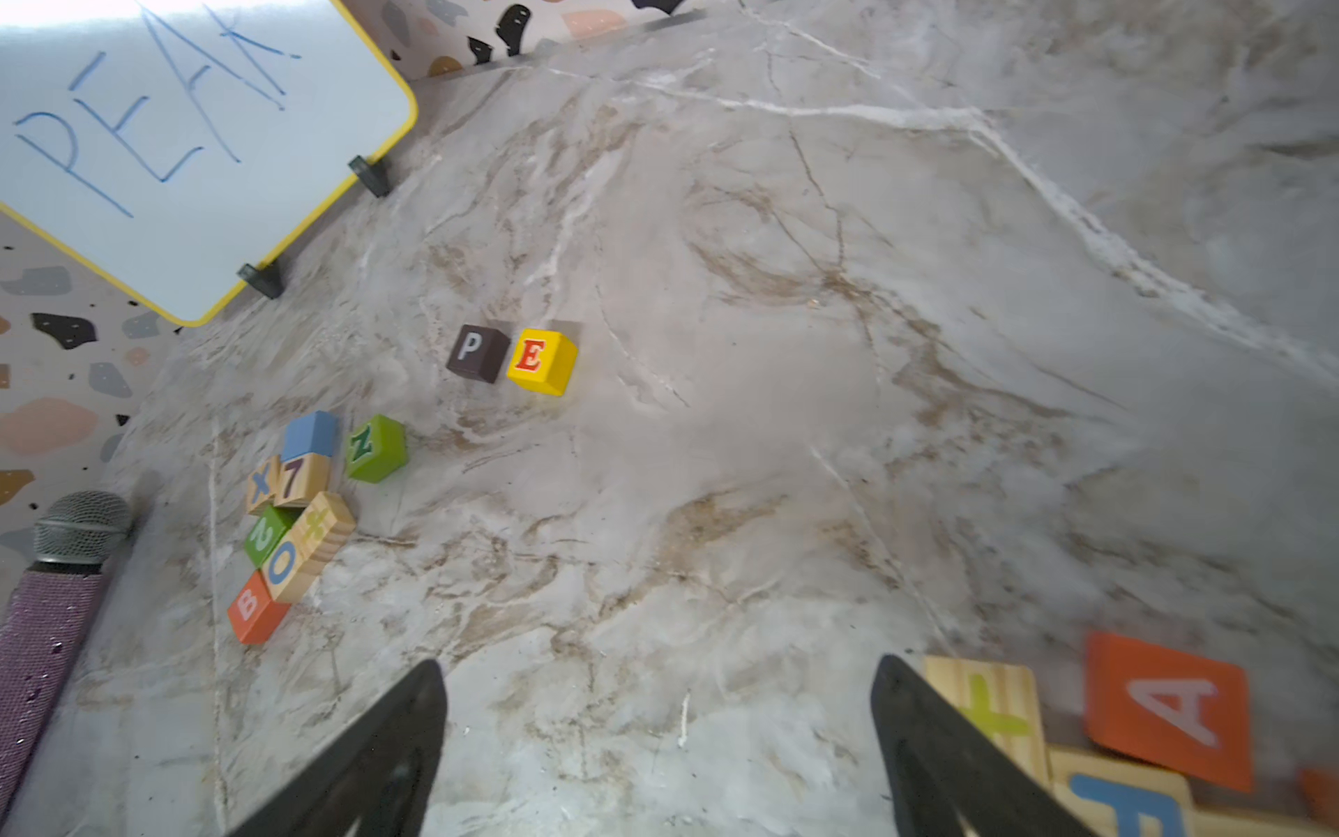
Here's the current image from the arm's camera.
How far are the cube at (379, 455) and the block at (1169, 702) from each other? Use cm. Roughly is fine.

Around 35 centimeters.

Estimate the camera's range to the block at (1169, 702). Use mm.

It's about 131 millimeters away.

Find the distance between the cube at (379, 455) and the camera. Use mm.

Looks like 284 millimeters.

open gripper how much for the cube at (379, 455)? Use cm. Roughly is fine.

4 centimeters

